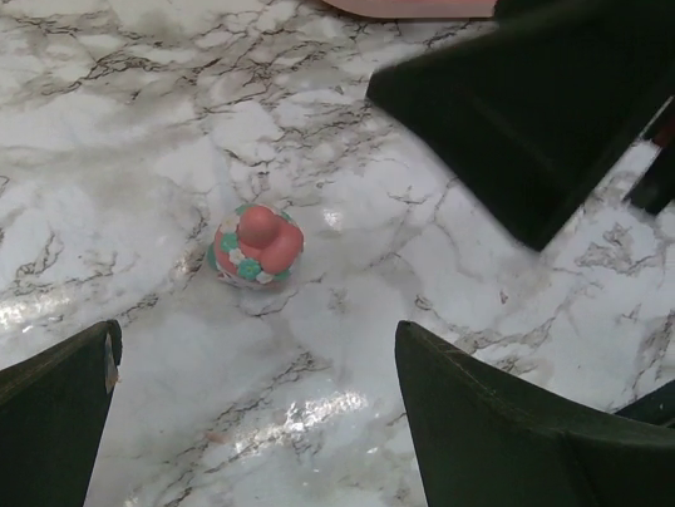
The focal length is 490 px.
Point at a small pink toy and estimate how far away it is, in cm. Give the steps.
Pixel: (257, 245)
Edges: (218, 228), (292, 265)
Span in pixels = √((292 − 218)² + (265 − 228)²) = 83 px
Real span ≈ 3.9 cm
Distance = focal length × real span / span in pixels = 490 × 3.9 / 83 = 23.0 cm
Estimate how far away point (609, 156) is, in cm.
11.9
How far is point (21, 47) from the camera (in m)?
0.26
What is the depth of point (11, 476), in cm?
9.0
